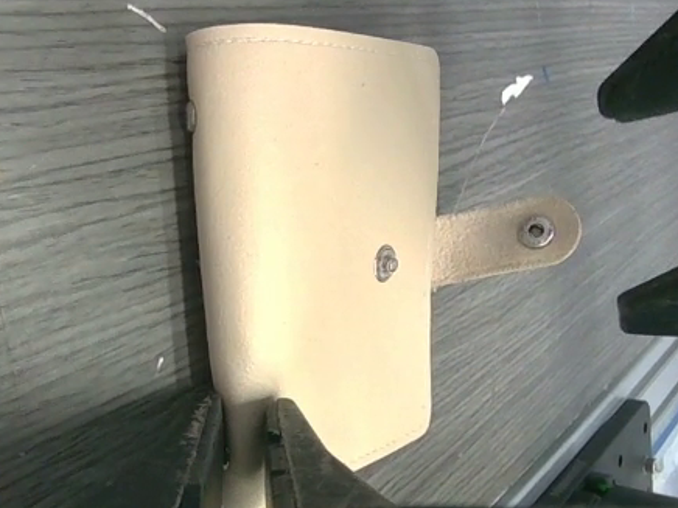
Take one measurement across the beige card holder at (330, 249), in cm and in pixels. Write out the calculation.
Actual size ≈ 10.3 cm
Edges: (374, 39), (405, 443)
Size in the image = sqrt((405 - 374)^2 + (443 - 39)^2) = 405 px
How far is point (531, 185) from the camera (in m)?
0.26
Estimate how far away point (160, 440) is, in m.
0.12
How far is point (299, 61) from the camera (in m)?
0.14
